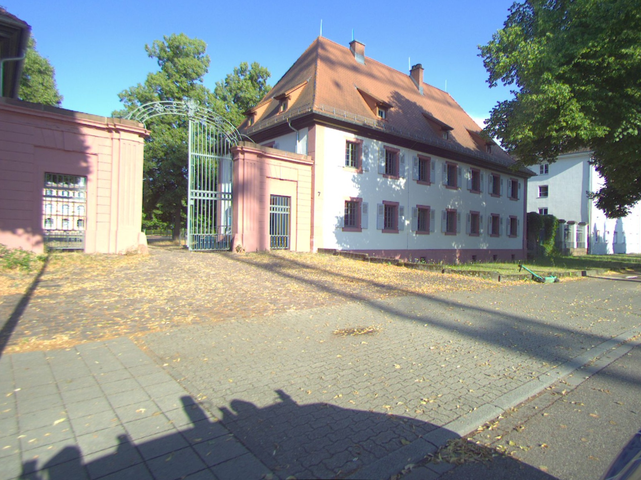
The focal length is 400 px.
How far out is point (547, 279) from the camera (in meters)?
13.3

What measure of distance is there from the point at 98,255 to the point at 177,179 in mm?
19924

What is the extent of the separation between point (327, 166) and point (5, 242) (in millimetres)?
12613

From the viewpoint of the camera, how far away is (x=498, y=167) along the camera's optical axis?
2979 cm

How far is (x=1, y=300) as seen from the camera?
673cm

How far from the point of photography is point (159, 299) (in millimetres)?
7308

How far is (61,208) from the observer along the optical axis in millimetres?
12813

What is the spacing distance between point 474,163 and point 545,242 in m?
14.7

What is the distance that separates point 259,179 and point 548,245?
99.9 ft

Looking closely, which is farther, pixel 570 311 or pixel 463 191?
pixel 463 191

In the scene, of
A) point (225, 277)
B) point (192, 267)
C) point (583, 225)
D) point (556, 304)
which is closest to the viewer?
point (556, 304)

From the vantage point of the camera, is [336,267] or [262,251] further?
[262,251]

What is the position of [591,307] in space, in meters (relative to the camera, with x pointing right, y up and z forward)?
(5.74, -1.37, 8.32)

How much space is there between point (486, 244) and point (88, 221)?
83.7 ft

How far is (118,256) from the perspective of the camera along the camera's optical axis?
43.0 feet

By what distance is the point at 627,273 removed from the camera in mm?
18227

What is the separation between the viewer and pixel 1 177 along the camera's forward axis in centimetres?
1178

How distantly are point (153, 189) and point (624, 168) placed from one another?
3225 centimetres

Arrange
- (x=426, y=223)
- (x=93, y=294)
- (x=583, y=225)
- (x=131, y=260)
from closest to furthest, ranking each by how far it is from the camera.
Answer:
(x=93, y=294) → (x=131, y=260) → (x=426, y=223) → (x=583, y=225)

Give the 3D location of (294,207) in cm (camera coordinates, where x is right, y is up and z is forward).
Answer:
(-120, 147, 1850)

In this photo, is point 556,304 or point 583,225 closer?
point 556,304

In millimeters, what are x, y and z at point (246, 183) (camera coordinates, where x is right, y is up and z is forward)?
(-3091, 2294, 16615)

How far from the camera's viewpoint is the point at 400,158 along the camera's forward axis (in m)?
22.7
